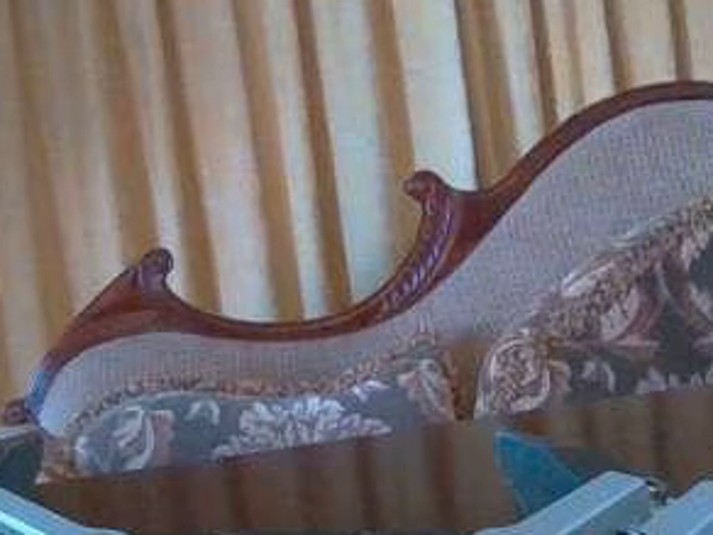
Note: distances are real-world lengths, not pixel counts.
(1) How far is the spot at pixel <177, 357> from the spot at pixel <242, 145>?
Solution: 0.77 metres
(2) I'd like to know the distance between the spot at pixel <255, 130> and the spot at pixel <343, 365>.
Solution: 0.82 metres
(3) Would you say the spot at pixel <299, 423> or the spot at pixel <242, 145> is farther from the camera?
Solution: the spot at pixel <242, 145>
(4) Quick one: depth of the spot at pixel <255, 130>?
Solution: 2.44 metres
(5) Which is nearer to the camera, would you say: the spot at pixel <372, 203> or the spot at pixel <177, 357>?
Solution: the spot at pixel <177, 357>
(6) Give me the depth of the spot at pixel <343, 365>.
Solution: 1.87 metres
(7) Calculate the distance from the spot at pixel <299, 423> to the spot at pixel <40, 74>.
Solution: 1.21 metres
